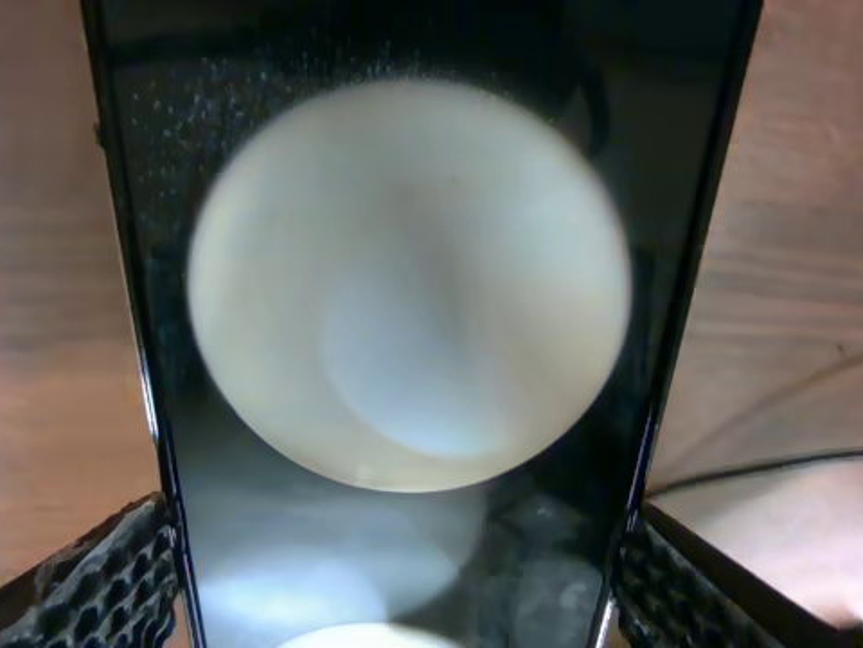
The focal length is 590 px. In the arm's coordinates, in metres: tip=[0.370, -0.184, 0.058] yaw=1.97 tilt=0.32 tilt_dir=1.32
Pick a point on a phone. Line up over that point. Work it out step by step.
Phone: at (409, 324)
Where the gripper would land: (403, 532)
Gap right in the image ~ 0.002 m
Gap up in the image ~ 0.038 m
Image right, in the arm's axes = (cos(yaw), sin(yaw)) = (cos(1.97), sin(1.97)) = (-0.389, 0.921)
Image up, in the arm's axes = (-sin(yaw), cos(yaw)) = (-0.921, -0.389)
Move = gap right * image right + gap up * image up = 0.002 * (-0.389, 0.921) + 0.038 * (-0.921, -0.389) = (-0.036, -0.013) m
New position = tip + move = (0.370, -0.184) + (-0.036, -0.013) = (0.334, -0.197) m
Length of the move = sqrt((-0.036)**2 + (-0.013)**2) = 0.038 m
Lined up already (within 0.02 m)? 0.038 >= 0.02, so no
